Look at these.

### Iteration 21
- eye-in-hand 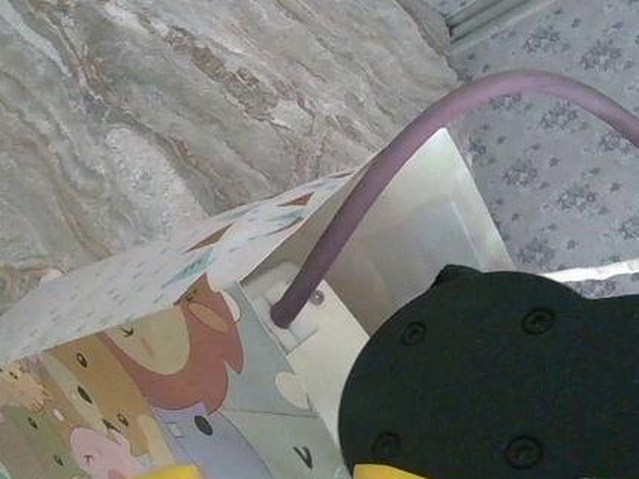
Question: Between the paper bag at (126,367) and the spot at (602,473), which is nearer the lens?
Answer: spot at (602,473)

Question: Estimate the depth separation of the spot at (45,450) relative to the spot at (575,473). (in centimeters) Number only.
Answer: 13.9


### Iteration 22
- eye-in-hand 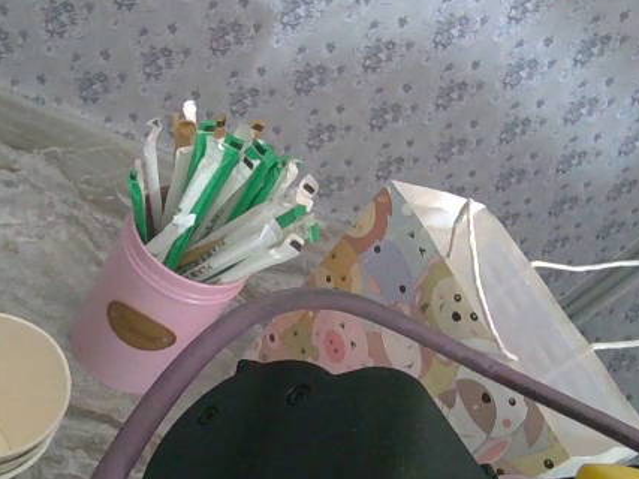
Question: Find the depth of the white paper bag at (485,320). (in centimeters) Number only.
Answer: 35.6

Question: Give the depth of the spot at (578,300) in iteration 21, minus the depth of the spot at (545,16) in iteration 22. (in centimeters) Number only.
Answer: -61.8

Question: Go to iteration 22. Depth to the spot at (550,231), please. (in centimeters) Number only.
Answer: 98.6

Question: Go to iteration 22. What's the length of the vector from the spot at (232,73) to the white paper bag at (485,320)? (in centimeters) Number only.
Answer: 49.0

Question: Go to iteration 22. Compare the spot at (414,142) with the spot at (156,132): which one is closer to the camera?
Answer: spot at (156,132)

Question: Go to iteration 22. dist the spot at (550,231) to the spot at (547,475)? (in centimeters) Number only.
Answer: 72.3

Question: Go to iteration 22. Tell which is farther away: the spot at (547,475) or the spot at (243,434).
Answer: spot at (547,475)

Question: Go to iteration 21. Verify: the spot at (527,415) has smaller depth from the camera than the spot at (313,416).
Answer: Yes

